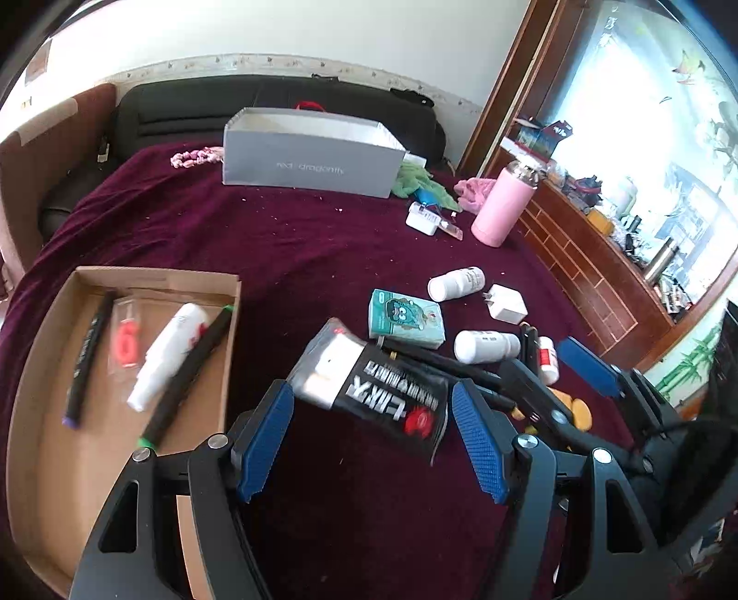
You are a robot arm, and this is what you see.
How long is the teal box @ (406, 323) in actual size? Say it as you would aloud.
eight centimetres
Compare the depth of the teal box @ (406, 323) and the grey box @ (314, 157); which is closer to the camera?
the teal box
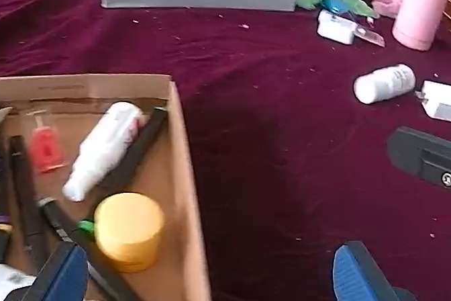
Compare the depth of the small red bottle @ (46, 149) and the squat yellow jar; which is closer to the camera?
the squat yellow jar
